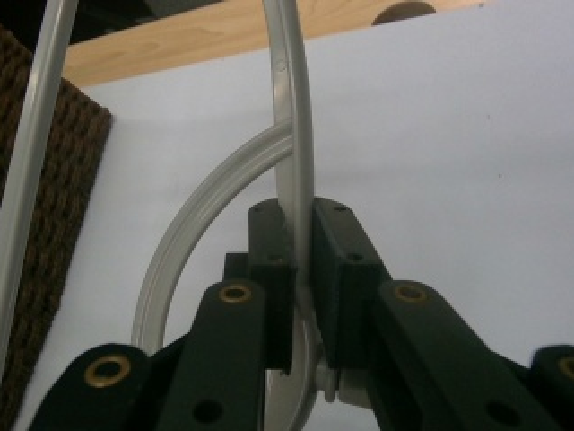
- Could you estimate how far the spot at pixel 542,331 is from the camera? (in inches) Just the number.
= 7.6
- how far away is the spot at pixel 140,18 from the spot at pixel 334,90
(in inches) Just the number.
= 57.0
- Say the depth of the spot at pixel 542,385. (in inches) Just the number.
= 2.3
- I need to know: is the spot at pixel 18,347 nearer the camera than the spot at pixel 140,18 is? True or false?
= True
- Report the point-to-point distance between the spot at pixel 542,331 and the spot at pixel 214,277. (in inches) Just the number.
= 7.3
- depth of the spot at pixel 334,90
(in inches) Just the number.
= 11.1
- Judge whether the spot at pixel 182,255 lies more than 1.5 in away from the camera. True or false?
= True
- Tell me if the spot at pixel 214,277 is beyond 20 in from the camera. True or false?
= False
